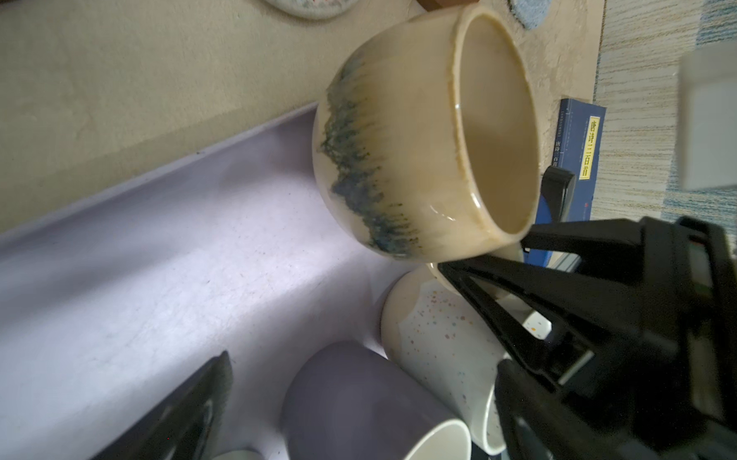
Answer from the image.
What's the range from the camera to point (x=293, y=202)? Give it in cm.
15.8 centimeters, roughly.
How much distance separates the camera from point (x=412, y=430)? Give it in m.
I'd say 0.128 meters.
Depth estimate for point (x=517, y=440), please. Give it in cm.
Looks like 8.9 centimeters.
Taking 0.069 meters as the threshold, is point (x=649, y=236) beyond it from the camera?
yes
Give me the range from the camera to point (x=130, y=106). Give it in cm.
It's about 10.8 centimeters away.
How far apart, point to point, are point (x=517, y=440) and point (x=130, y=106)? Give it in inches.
Looks like 7.0 inches.
